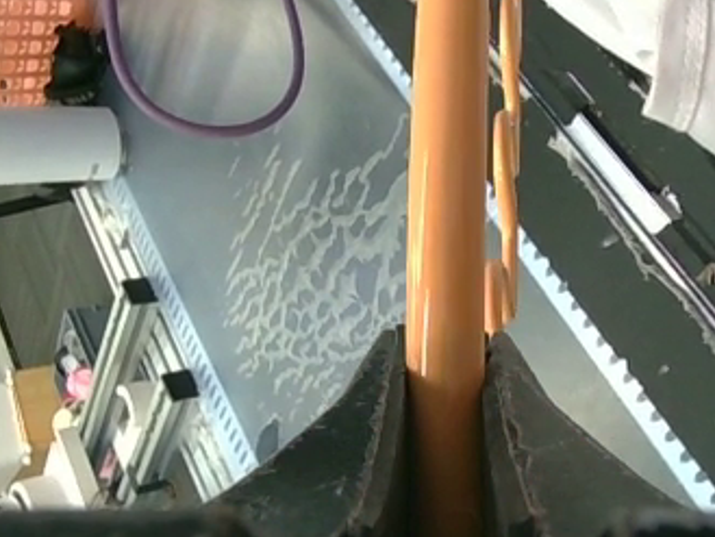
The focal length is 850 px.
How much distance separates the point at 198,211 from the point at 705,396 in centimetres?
48.0

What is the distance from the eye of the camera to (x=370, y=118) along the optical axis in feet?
1.699

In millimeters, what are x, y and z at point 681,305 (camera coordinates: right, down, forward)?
(139, 16, 352)

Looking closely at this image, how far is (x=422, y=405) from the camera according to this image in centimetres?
11.5

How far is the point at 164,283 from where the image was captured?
0.798 m

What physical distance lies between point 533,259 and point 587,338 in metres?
0.049

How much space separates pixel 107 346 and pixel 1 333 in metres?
3.945

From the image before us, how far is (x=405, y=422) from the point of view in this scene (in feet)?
0.360

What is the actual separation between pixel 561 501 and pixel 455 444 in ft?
0.119

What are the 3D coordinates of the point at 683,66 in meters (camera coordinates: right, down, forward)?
(0.115, -0.072, 0.288)

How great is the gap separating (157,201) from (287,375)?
247 millimetres

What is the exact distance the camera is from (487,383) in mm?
115

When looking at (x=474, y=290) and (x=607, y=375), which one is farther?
(x=607, y=375)

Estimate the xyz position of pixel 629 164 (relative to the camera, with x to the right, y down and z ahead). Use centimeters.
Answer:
(12.2, -4.7, 37.0)

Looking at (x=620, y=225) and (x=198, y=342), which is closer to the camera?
(x=620, y=225)

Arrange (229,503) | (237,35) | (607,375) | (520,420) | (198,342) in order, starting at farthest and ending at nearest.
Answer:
(198,342), (237,35), (607,375), (520,420), (229,503)

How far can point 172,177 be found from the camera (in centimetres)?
76.1

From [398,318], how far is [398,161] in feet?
0.309

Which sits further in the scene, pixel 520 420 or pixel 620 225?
pixel 620 225

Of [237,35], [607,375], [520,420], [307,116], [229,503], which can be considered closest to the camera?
[229,503]

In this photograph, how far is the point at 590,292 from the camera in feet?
1.291

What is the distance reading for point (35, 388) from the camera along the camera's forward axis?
3252 mm

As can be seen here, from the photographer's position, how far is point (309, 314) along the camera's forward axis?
601mm
